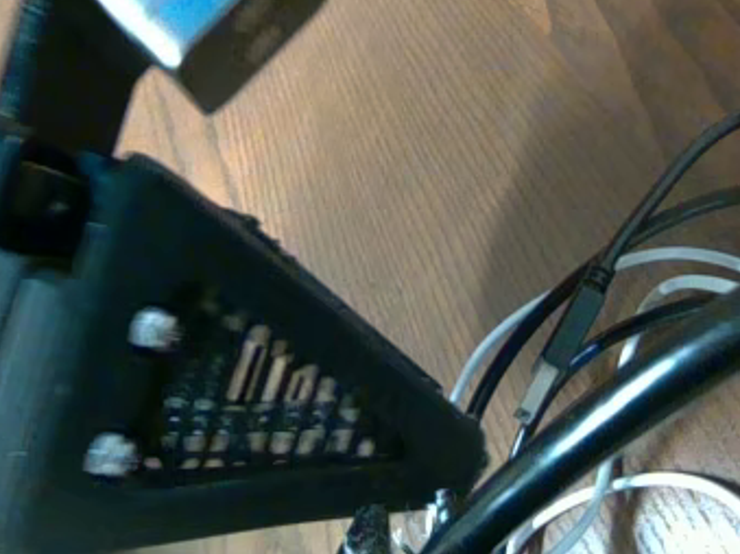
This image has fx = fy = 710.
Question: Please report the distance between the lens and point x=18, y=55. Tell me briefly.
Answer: Looks like 13.3 cm.

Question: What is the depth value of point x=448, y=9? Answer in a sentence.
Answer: It's roughly 30.7 cm from the lens.

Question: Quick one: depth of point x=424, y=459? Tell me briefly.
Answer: Roughly 12.4 cm.

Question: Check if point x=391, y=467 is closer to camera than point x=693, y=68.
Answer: Yes.

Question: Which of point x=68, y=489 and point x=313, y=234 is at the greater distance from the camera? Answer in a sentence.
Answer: Point x=313, y=234 is further.

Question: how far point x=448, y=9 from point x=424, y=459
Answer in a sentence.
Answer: My estimate is 23.5 cm.

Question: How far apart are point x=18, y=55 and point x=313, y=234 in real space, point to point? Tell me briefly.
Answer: Just about 21.0 cm.

